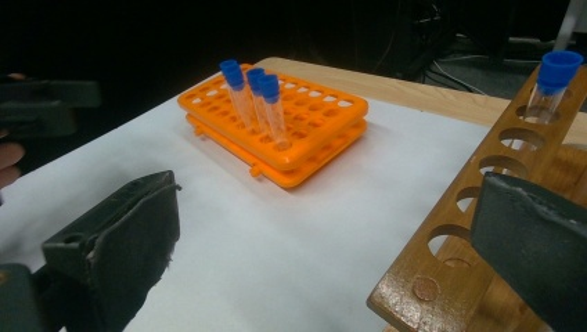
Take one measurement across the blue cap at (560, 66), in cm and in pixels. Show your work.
Physical size ≈ 2.0 cm
Edges: (560, 51), (560, 89)
Size in the image = 89 − 51 = 38 px
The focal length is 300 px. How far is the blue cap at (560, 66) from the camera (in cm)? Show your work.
Depth = focal length × physical size ÷ size in the image = 300 × 2.0 ÷ 38 = 15.8 cm
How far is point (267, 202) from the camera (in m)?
0.297
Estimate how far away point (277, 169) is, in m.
0.280
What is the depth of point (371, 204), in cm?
27.0
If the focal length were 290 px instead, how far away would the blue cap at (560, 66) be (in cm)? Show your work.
Depth = focal length × physical size ÷ size in the image = 290 × 2.0 ÷ 38 = 15.3 cm
